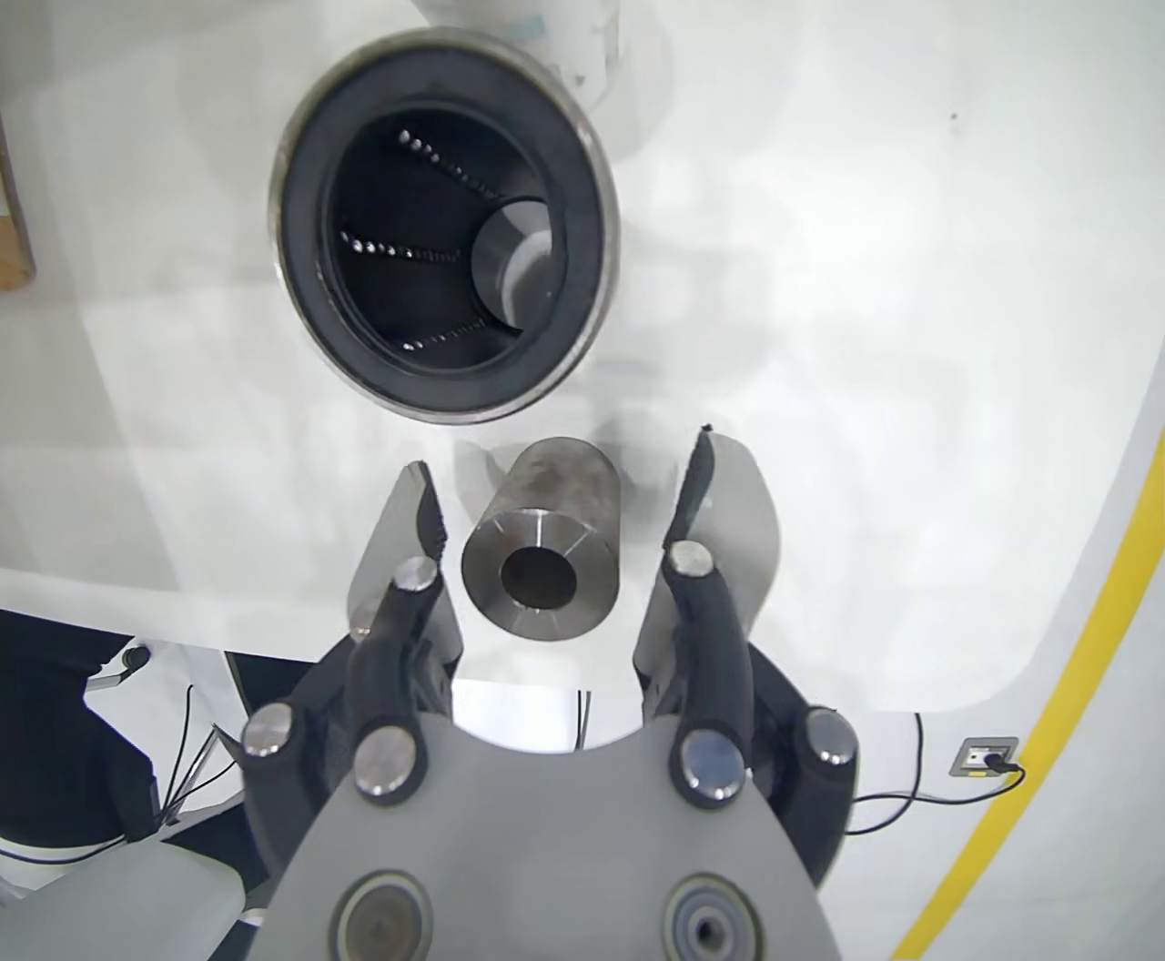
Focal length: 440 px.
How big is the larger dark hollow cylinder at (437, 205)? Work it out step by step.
True size ~ 5.1 cm
Opposite edges: (368, 46), (526, 407)
Apparent size = sqrt((526 - 368)**2 + (407 - 46)**2) = 394 px
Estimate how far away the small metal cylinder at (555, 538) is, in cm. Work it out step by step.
True size ~ 3.4 cm
Opposite edges: (470, 537), (618, 540)
Apparent size = sqrt((618 - 470)**2 + (540 - 537)**2) = 148 px
Depth = focal length * true size / apparent size = 440 * 3.4 / 148 = 10.1 cm
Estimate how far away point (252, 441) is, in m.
0.158
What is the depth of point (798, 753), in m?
0.068
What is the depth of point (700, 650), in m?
0.073
